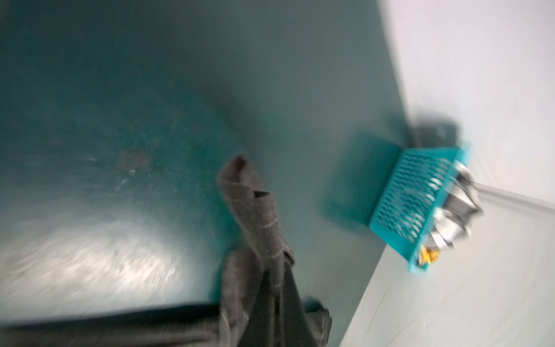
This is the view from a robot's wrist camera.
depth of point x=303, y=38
~17.8cm
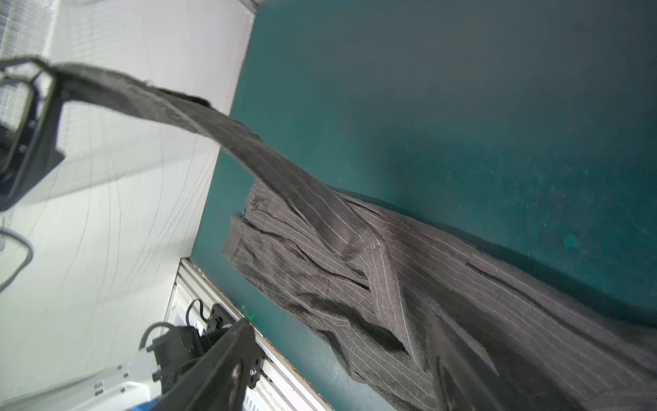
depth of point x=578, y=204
~24.4cm
